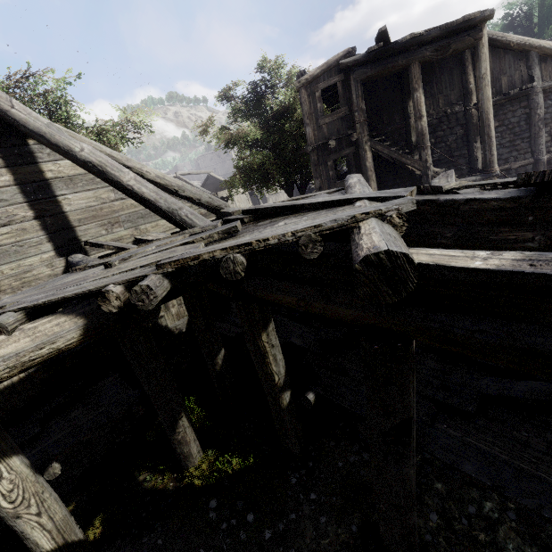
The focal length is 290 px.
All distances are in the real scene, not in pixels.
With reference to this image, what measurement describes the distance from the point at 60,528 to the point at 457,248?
7.90 meters

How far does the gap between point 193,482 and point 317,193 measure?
22.0 feet

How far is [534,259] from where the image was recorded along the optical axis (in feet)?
6.41

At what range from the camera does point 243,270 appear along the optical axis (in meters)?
2.59

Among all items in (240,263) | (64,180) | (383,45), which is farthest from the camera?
(383,45)

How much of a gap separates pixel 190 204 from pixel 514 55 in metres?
14.8

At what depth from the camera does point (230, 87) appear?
17214mm

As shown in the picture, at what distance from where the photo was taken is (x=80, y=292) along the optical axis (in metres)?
2.69

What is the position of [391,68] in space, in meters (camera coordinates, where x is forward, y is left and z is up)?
(11.07, -4.47, 8.09)

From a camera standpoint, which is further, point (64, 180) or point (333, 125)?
point (333, 125)

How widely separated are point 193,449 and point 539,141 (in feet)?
57.8

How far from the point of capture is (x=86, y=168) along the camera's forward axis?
5326mm

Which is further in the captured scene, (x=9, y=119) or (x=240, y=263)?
(x=9, y=119)

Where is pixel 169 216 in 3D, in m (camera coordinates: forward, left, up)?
(5.29, 1.97, 1.11)

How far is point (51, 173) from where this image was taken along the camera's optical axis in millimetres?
6150

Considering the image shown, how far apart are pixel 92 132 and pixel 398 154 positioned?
12.1 meters

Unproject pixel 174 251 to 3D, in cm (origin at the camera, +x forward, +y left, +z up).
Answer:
(321, 115, 28)

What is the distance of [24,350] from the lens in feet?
8.54

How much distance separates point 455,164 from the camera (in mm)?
13585

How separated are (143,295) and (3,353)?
4.54ft

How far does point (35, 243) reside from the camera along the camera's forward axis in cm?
612

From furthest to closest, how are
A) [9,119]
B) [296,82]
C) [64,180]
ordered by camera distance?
[296,82], [64,180], [9,119]

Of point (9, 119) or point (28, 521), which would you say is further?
point (9, 119)
